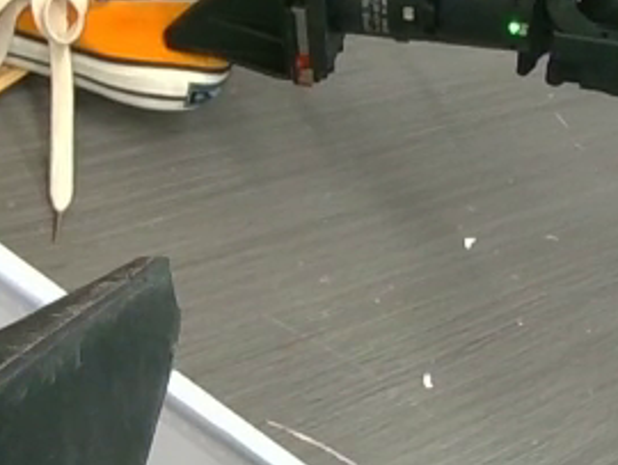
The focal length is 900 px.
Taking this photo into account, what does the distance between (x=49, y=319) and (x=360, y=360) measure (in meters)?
0.410

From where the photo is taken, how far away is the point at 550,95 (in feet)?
2.236

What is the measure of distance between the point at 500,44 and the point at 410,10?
48 millimetres

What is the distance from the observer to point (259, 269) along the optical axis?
0.536 metres

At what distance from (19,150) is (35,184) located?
25mm

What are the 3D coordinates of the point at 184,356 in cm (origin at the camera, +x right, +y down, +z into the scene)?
(-6.4, 6.5, 49.7)

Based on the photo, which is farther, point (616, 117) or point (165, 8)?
point (616, 117)

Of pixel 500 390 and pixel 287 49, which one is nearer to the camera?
pixel 287 49

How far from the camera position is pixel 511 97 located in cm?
67.1

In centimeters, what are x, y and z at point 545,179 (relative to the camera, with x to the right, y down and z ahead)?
(17.0, -3.8, 63.1)

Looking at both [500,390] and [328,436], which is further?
[500,390]

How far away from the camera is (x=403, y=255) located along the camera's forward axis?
0.566 metres

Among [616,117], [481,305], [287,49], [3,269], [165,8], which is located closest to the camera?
[3,269]

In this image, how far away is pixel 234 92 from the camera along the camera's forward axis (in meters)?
0.601

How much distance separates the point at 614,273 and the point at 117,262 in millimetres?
325

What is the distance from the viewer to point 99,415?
0.406 feet

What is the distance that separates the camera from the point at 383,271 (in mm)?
557

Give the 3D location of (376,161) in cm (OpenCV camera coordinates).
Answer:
(4.6, -4.8, 60.1)

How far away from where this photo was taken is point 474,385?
1.738 feet

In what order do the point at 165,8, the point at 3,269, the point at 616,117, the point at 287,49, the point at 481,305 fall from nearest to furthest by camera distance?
the point at 3,269 → the point at 287,49 → the point at 165,8 → the point at 481,305 → the point at 616,117

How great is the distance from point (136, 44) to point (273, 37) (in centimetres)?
8.1

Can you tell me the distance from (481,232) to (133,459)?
47.7 cm

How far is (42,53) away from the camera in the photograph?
52.7 centimetres
